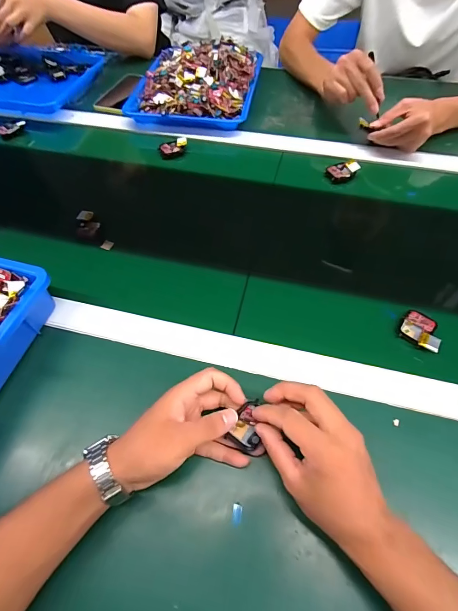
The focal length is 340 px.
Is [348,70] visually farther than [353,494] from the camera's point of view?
Yes

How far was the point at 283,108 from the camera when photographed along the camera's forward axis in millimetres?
696

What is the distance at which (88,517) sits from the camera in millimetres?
279

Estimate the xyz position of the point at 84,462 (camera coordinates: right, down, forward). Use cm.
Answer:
(-12.4, 13.5, 28.8)

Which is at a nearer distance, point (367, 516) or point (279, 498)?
point (367, 516)

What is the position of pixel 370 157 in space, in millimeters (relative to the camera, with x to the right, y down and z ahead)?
(249, -261, 593)

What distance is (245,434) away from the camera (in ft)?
1.08

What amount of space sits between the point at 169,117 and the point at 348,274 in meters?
0.63

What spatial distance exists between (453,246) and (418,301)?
20.8 cm

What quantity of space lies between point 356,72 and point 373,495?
635mm

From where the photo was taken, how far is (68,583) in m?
0.29

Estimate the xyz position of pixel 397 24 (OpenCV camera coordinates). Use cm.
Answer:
(35.1, -58.7, 70.4)

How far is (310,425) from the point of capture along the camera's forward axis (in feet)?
0.90

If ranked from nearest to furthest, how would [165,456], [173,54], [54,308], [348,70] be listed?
1. [165,456]
2. [54,308]
3. [348,70]
4. [173,54]

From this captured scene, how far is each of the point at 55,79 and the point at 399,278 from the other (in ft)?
3.81

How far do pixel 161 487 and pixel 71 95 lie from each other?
767mm

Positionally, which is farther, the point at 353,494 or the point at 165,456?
the point at 165,456

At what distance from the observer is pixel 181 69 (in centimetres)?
70.3

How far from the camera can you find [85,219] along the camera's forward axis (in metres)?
0.51

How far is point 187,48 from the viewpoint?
74.3cm

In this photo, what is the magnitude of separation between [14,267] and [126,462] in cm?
27.2

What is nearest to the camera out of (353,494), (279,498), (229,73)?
(353,494)

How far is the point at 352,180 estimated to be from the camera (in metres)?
0.58
